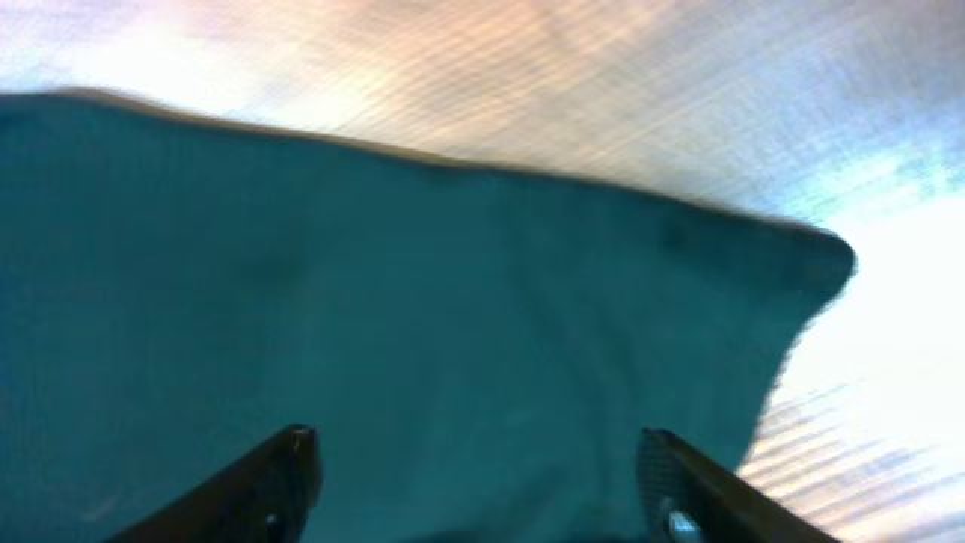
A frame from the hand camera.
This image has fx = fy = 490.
what's the side-to-side gap from the fingers to the fabric located at 391,302
Measure in centimeters. Use a full sentence.
I need to move sideways to line up with the fabric located at 391,302, and the move is 3.7 centimeters left.

How far ahead, along the approach direction, is the fabric located at 391,302 from the gripper fingers? Measure in centimeters. Use a full sentence.
In the gripper's forward direction, the gap from the tips to the fabric located at 391,302 measures 10.9 centimeters.

